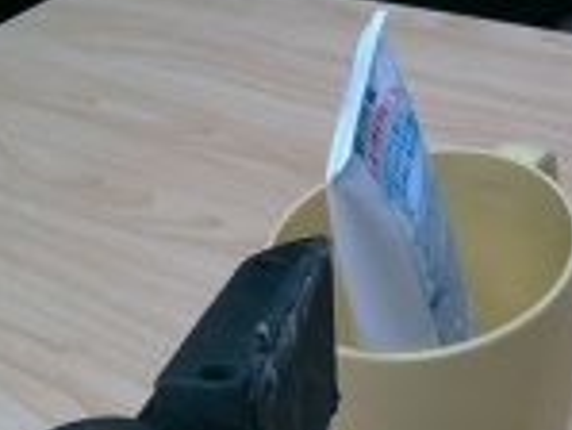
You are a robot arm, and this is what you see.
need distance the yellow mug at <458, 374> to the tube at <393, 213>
4.6 centimeters
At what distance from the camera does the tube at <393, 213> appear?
17.3 centimeters
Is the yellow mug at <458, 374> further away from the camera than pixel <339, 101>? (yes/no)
no
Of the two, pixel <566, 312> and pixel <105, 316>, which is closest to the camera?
pixel <566, 312>
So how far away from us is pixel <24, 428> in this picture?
35.0 centimeters
